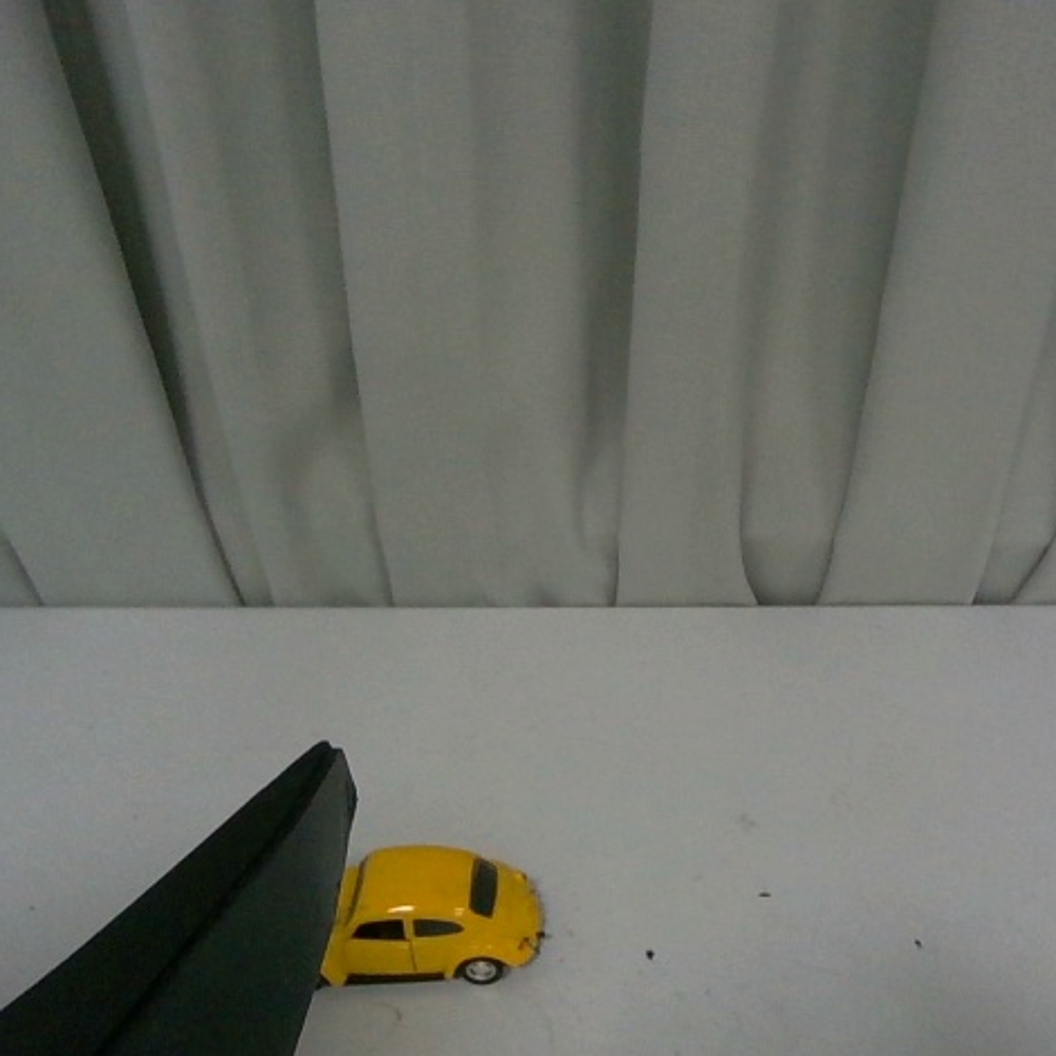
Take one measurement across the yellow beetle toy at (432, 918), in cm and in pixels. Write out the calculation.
True span ≈ 4.9 cm
Endpoints: (431, 845), (433, 978)
Apparent span = √((433 - 431)² + (978 - 845)²) = 133 px
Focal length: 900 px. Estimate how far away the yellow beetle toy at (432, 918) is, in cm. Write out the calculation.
Distance from the camera = focal length · true span / apparent span = 900 · 4.9 / 133 = 33.2 cm
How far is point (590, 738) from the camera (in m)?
0.476
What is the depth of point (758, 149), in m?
0.398
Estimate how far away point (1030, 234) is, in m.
0.412
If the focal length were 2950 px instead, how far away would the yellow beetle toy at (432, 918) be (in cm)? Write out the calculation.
Distance from the camera = focal length · true span / apparent span = 2950 · 4.9 / 133 = 108.7 cm
